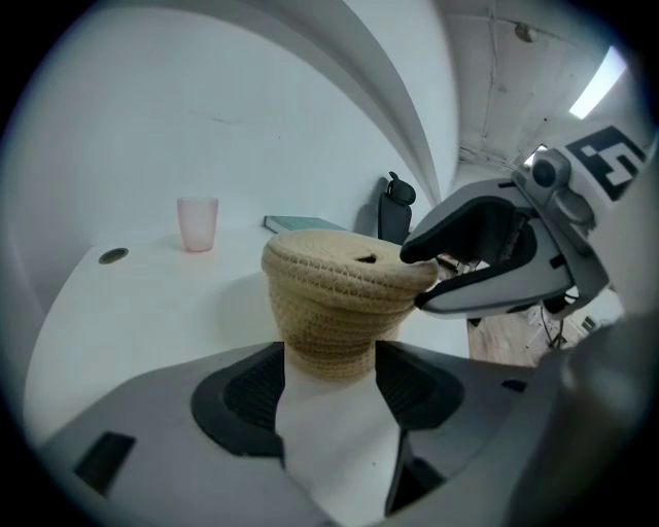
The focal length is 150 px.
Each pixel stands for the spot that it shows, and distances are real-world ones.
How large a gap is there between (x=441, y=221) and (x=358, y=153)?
0.76 metres

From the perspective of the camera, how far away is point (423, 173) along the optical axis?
5.122 feet

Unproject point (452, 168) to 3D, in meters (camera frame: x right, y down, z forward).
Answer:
(2.489, -2.017, 2.435)

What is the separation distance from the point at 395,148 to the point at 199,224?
118.4 cm

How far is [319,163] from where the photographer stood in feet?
1.73

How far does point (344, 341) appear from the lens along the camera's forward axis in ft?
0.34

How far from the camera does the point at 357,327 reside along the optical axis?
0.10 meters

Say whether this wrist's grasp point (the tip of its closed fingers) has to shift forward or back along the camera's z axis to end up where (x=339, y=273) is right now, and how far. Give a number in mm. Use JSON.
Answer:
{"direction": "back", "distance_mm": 24}

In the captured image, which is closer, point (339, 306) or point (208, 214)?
point (339, 306)

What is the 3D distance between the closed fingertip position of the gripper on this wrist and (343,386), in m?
0.06

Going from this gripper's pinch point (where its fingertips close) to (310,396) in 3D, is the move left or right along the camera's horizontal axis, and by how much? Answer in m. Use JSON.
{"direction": "left", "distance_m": 0.028}

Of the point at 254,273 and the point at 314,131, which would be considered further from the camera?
the point at 314,131

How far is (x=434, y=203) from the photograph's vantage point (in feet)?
9.69

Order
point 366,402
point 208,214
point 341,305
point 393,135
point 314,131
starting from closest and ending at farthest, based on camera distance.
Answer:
point 341,305
point 366,402
point 208,214
point 314,131
point 393,135

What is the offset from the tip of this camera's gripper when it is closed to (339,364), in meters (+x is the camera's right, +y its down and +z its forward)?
(-0.003, 0.031, 0.007)

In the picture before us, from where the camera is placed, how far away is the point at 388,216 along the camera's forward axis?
34.51 inches

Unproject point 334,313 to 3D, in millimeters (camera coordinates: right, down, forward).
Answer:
(0, 30, 91)

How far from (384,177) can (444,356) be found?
1.12m

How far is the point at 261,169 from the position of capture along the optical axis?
0.39 metres

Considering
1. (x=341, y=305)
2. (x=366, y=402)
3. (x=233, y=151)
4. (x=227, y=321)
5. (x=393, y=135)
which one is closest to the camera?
(x=341, y=305)

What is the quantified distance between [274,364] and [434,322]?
0.29 meters

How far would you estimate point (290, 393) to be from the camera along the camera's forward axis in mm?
107

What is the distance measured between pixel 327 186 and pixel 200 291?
0.60 meters

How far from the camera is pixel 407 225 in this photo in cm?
111.8

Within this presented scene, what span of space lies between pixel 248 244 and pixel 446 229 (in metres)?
0.37

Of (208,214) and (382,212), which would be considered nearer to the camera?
(208,214)

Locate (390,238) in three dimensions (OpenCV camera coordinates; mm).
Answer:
(366, -168, 941)
